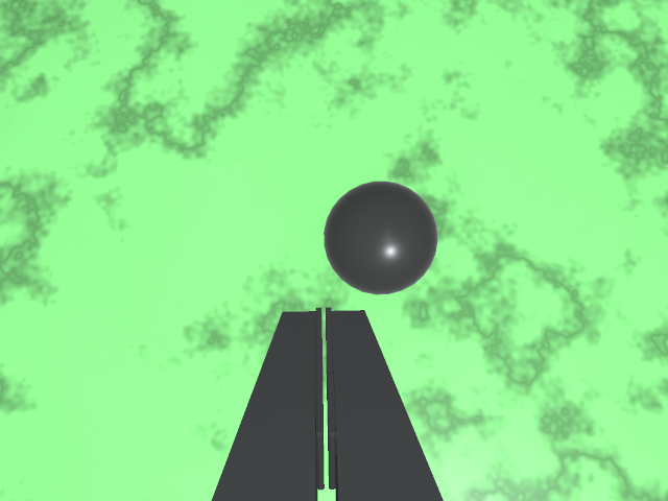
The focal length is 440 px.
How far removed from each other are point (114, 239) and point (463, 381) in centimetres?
14.7

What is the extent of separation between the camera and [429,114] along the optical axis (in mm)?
185

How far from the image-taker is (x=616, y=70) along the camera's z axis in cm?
18.8

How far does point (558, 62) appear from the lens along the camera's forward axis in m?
0.189

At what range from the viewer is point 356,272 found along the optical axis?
0.142 m

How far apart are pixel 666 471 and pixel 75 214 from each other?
246mm

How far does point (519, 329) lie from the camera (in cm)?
17.1

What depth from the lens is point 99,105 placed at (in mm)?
185

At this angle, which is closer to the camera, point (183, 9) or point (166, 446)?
point (166, 446)

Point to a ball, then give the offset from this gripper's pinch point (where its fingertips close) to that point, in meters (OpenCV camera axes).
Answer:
(380, 237), offset (0.016, -0.022, 0.044)

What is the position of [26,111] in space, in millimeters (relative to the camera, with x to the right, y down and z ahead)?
(-129, -58, 185)

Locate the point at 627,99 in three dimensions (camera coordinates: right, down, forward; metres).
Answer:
(0.124, -0.063, 0.186)

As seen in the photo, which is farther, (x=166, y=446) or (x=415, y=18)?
(x=415, y=18)

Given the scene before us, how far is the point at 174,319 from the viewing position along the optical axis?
0.561 ft

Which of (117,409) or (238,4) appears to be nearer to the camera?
(117,409)

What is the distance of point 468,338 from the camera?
0.170 meters

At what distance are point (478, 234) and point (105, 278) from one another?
14.9cm

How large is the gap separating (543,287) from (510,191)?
40 millimetres
